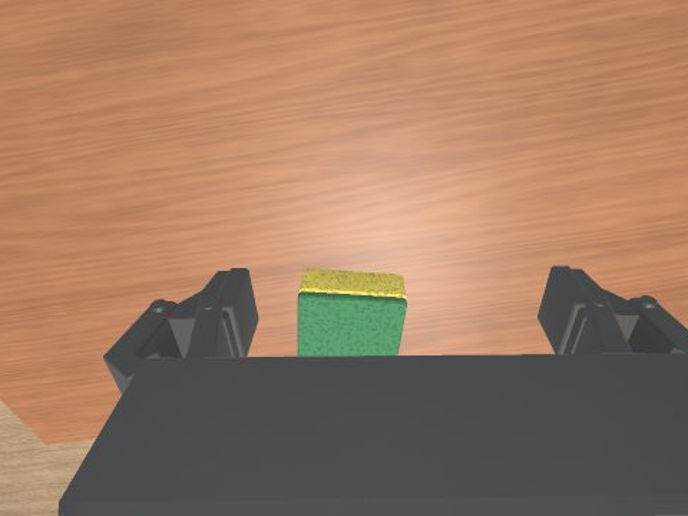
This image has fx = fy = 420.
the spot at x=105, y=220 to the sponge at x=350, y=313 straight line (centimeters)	15.7
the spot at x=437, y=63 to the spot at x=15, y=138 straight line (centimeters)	22.5
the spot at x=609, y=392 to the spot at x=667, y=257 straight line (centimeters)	24.4
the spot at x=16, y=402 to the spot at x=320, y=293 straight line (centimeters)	28.8
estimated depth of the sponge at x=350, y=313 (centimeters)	25.7
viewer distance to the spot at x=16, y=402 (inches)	14.2
